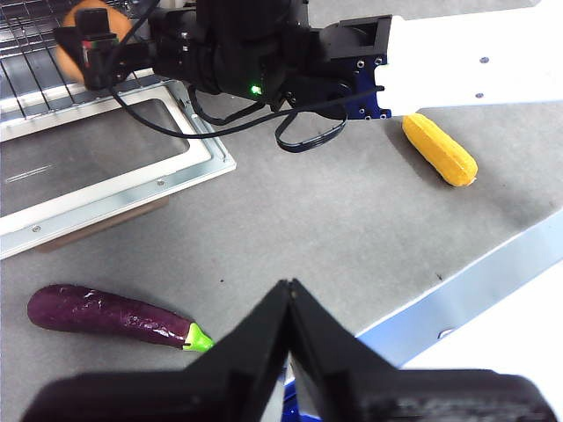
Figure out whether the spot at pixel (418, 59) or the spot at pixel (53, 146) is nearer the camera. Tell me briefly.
That's the spot at pixel (418, 59).
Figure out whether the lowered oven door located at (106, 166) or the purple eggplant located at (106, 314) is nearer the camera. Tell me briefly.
Pretty sure it's the purple eggplant.
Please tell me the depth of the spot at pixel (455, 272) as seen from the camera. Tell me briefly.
I'd say 51.3 cm.
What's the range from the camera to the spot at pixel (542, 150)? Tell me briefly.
Its depth is about 64.8 cm.
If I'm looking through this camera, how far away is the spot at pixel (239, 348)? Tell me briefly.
Roughly 8.7 cm from the viewpoint.
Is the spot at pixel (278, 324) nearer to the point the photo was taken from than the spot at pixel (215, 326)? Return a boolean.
True
